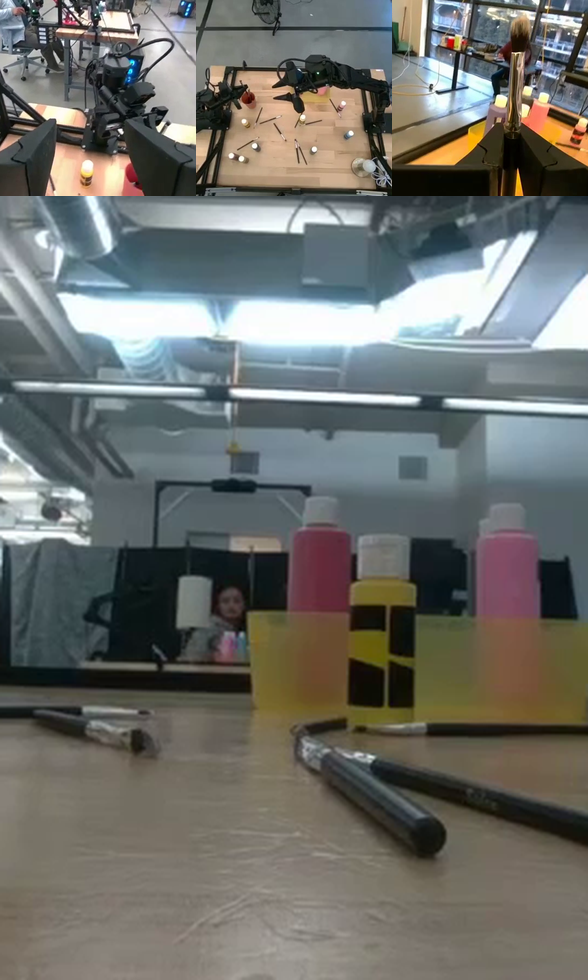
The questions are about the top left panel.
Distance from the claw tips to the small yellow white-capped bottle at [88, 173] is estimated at 0.415 m.
